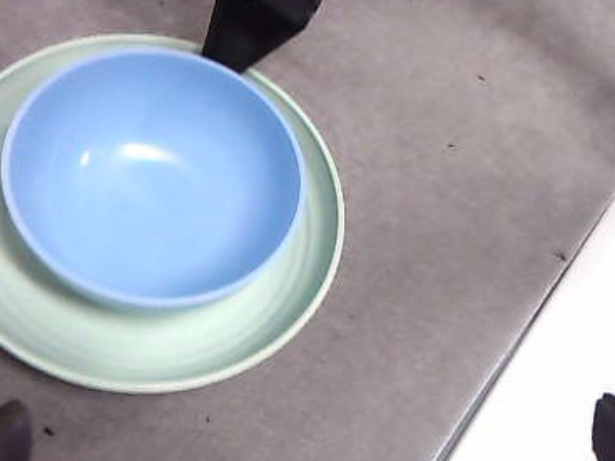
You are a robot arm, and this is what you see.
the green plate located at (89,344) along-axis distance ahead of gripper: 9.0 inches.
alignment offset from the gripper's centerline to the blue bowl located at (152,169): Left 3.8 inches, then down 2.0 inches.
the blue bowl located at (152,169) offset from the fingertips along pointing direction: 13.1 inches.
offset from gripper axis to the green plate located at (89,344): Left 4.4 inches, then down 4.4 inches.
